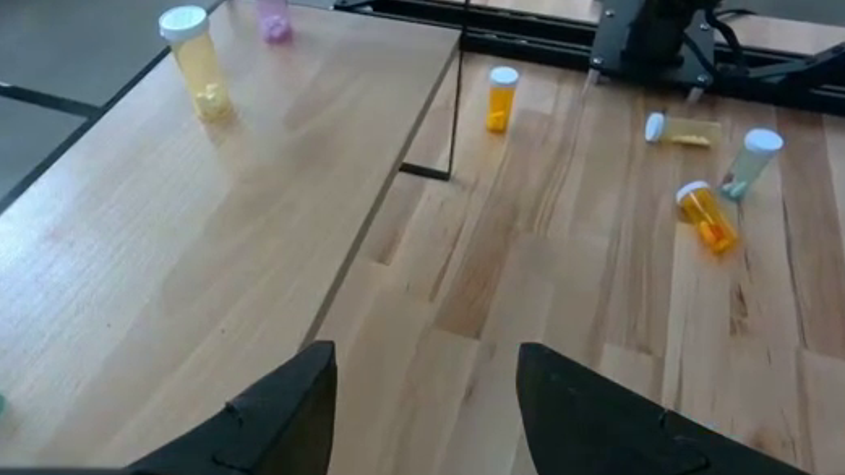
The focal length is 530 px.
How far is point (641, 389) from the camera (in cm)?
36.9
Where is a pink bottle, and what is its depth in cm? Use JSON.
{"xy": [273, 5], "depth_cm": 37.2}
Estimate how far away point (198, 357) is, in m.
0.23
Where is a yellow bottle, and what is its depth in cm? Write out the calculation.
Pixel: (698, 200)
Edge pixels: (687, 186), (729, 249)
Span in the image = √((729 - 687)² + (249 - 186)²) = 76 px
Physical span ≈ 6.4 cm
Distance = focal length · physical span / span in the image = 530 · 6.4 / 76 = 44.6 cm
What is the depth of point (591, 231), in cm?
45.5
